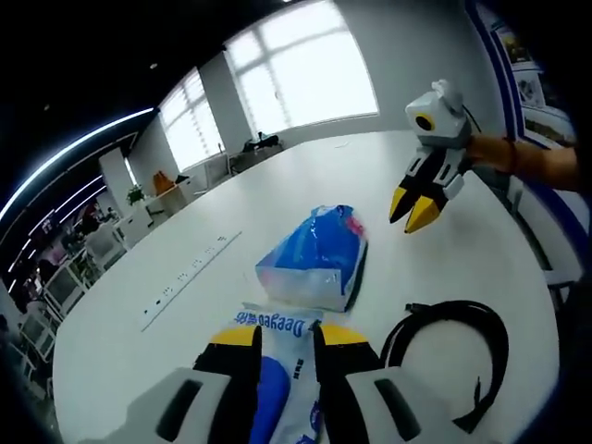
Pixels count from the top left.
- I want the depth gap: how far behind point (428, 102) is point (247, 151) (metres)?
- 2.352 metres farther.
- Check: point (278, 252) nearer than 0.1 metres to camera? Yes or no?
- no
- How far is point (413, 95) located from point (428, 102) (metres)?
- roughly 1.961 metres
